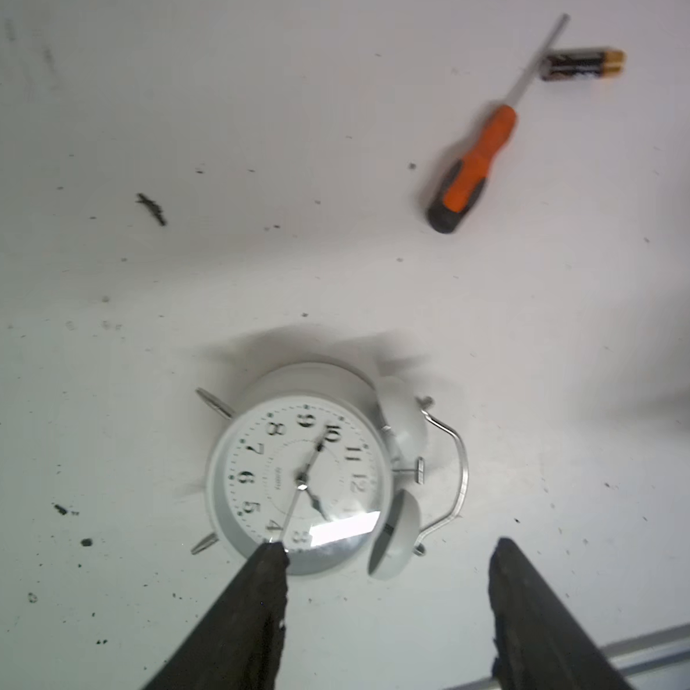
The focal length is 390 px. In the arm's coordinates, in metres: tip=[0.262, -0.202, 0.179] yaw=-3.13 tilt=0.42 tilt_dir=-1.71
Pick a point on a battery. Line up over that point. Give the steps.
Battery: pixel (579, 63)
Going straight down, the gripper lands at: (373, 420)
Error right in the image ≈ 0.135 m
Error up in the image ≈ 0.205 m
Image right, in the arm's axes = (cos(yaw), sin(yaw)) = (cos(-3.13), sin(-3.13)) = (-1.000, -0.012)
Image up, in the arm's axes = (-sin(yaw), cos(yaw)) = (0.012, -1.000)
Move = error right × image right + error up × image up = 0.135 × (-1.000, -0.012) + 0.205 × (0.012, -1.000) = (-0.133, -0.207) m
Goal = tip + move = (0.262, -0.202) + (-0.133, -0.207) = (0.129, -0.409) m
Length of the move = √((-0.133)² + (-0.207)²) = 0.246 m
Already lined up (within 0.02 m)? 0.246 ≥ 0.02, so no
